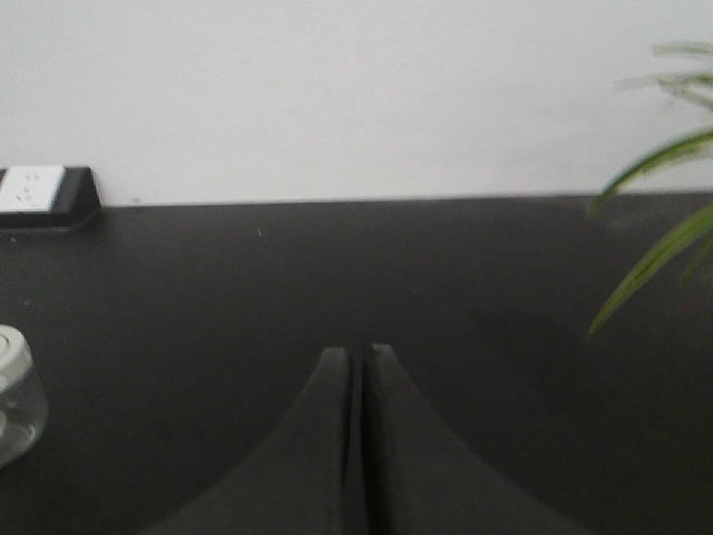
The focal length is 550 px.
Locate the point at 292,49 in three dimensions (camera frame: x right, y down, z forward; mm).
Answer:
(-90, -280, 780)

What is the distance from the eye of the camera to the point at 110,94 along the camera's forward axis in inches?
32.06

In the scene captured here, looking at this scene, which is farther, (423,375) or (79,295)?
(79,295)

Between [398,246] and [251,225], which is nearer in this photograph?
[398,246]

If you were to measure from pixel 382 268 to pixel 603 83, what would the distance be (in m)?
0.448

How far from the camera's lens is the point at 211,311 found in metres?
0.574

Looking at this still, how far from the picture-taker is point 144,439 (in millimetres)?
408

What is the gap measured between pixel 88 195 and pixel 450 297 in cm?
59.8

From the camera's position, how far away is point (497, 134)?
837mm

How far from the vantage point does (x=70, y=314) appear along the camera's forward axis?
1.900 ft

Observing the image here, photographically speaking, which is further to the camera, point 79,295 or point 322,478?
point 79,295

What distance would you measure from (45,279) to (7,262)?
0.087 metres

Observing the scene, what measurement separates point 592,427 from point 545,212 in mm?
438

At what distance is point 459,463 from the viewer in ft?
0.251

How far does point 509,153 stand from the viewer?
2.789ft

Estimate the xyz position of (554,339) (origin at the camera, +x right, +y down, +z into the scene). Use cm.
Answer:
(18.3, 8.5, 50.8)

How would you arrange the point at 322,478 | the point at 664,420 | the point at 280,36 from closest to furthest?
the point at 322,478, the point at 664,420, the point at 280,36

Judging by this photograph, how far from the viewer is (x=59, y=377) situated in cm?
48.1

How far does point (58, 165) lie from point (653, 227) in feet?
2.871

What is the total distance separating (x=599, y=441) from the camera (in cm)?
39.3

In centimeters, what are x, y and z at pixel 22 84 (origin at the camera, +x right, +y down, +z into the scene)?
(-48.8, -23.9, 80.9)

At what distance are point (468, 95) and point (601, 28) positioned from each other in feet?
0.650

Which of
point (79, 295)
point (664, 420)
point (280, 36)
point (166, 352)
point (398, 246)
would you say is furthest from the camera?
point (280, 36)
